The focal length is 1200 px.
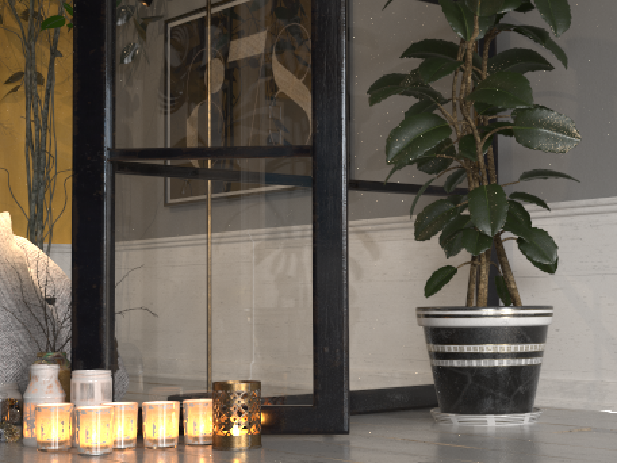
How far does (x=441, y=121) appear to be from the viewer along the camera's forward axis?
9.40ft

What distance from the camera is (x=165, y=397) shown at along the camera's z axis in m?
2.80

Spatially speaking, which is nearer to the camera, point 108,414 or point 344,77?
point 108,414

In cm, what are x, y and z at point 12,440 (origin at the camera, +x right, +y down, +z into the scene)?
(-67, 48, 280)

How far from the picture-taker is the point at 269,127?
2799mm

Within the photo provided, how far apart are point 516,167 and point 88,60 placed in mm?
1390

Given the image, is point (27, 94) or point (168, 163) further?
point (27, 94)

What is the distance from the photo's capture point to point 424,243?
350 cm

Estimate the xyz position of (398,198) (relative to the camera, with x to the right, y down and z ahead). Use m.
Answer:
(0.26, -0.10, 3.44)

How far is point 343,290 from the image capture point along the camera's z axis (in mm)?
2740

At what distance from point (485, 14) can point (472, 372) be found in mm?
876

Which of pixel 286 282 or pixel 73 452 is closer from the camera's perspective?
pixel 73 452

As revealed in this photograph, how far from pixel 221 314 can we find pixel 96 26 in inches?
29.0

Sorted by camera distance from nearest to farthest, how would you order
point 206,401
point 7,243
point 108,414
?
point 108,414, point 206,401, point 7,243

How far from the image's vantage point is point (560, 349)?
3454 mm

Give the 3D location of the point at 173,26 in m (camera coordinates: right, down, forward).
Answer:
(-0.31, -0.48, 2.85)

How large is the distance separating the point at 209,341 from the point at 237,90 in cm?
59

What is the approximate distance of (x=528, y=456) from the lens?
7.68 ft

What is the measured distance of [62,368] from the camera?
2.96 metres

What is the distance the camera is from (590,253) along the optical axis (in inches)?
133

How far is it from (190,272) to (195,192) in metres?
0.19

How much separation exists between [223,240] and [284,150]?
250mm

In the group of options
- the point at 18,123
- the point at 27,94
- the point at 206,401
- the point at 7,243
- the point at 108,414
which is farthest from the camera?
the point at 18,123
